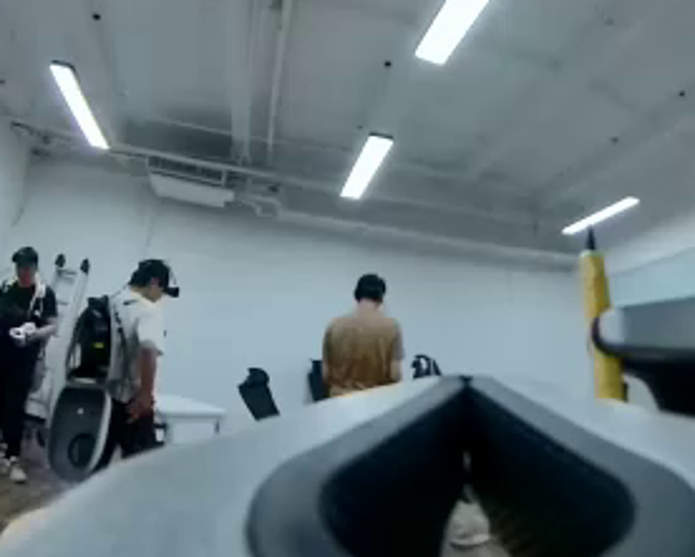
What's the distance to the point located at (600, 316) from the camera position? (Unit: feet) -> roughly 0.5 ft
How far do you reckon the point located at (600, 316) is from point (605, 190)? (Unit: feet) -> roughly 17.7 ft
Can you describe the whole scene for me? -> Three people stand in a plain room with white walls and bright strip lights on the ceiling. Two are on the left, one of them wearing a backpack, and a third in a brown top has their back to the camera. A ladder and a white table are on the left, and a yellow object with a dark pointed tip stands upright on the right.
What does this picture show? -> It shows a white-walled room with three people standing in it, seen past a large dark and grey shape close to the camera.
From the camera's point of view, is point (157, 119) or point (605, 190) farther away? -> point (605, 190)
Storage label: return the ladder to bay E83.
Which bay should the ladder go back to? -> Bay E83
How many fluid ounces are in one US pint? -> There are 16 US fluid ounces in one US pint.
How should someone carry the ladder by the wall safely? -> Fold it closed, hold it near the middle, and watch both ends so it doesn't bump anyone.
